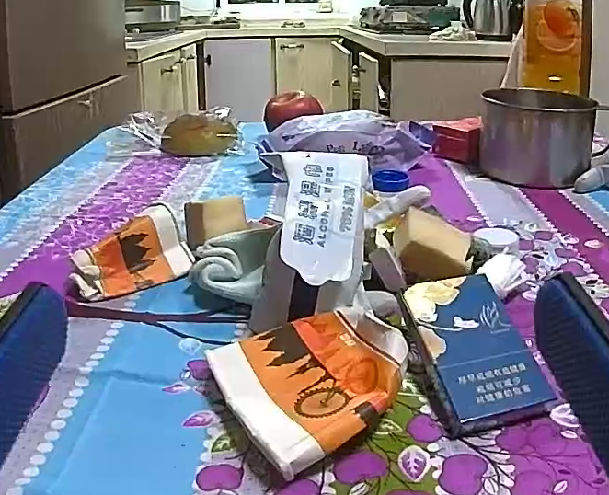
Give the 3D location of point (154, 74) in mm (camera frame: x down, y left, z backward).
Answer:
(-603, 542, -1901)

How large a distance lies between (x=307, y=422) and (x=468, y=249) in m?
0.199

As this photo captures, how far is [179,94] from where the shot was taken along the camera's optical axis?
2.358 m

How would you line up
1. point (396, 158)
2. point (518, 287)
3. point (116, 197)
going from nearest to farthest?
point (518, 287)
point (116, 197)
point (396, 158)

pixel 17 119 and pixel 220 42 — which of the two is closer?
pixel 17 119

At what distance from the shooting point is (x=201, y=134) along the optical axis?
691 millimetres

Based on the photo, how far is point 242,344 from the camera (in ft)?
0.969

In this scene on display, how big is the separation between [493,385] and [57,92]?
38.30 inches

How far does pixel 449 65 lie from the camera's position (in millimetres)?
1730

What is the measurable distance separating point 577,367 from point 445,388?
0.179 metres

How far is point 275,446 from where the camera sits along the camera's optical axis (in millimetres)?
233

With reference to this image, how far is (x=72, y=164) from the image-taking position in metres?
0.663

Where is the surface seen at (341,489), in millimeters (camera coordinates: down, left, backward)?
(106, -16, -230)

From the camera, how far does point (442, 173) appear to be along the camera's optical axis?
629 mm

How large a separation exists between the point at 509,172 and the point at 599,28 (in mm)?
1211

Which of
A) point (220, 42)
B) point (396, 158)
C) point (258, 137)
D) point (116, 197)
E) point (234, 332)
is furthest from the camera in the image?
point (220, 42)

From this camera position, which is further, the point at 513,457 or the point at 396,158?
the point at 396,158

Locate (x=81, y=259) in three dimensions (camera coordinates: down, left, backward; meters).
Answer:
(0.013, 0.154, -0.372)

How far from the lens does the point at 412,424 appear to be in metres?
0.265

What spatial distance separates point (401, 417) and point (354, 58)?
200.4cm

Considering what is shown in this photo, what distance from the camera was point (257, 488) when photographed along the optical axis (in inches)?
9.07

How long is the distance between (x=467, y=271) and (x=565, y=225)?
171 mm

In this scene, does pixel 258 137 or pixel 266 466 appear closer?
pixel 266 466
